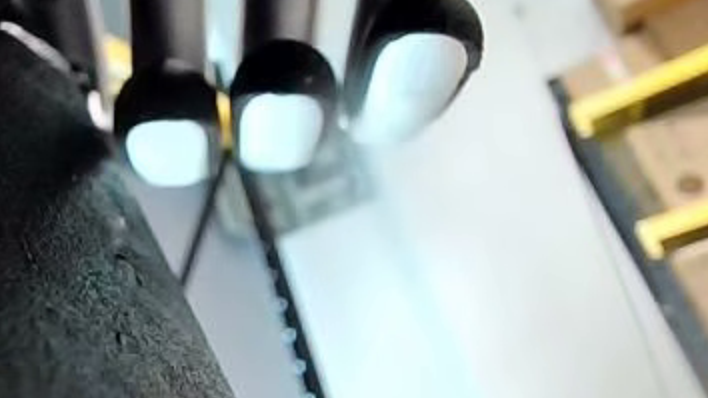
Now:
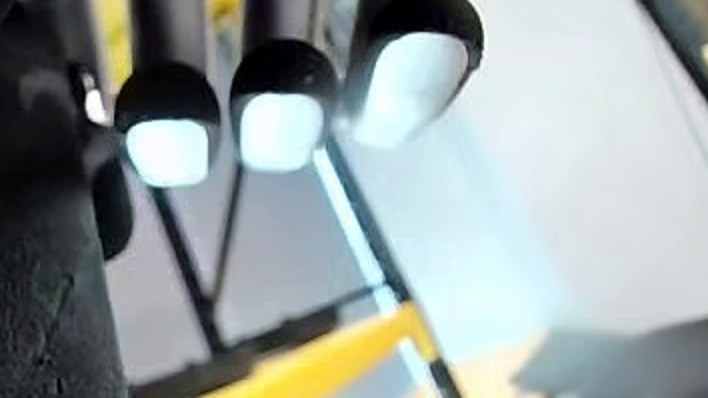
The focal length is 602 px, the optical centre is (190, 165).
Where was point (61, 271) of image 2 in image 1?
moved
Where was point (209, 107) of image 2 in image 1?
on the gripper
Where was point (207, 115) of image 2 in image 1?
on the gripper
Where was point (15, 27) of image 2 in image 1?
on the gripper
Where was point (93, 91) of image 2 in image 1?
on the gripper
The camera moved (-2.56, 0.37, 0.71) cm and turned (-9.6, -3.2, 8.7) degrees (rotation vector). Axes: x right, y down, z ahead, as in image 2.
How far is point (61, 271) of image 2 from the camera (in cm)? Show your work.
In image 1: it moved, so can't triangulate
Depth by eye ≈ 7.8 cm
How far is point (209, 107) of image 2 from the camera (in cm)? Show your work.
In image 1: it moves with the camera, so can't triangulate
Depth by eye ≈ 11.3 cm
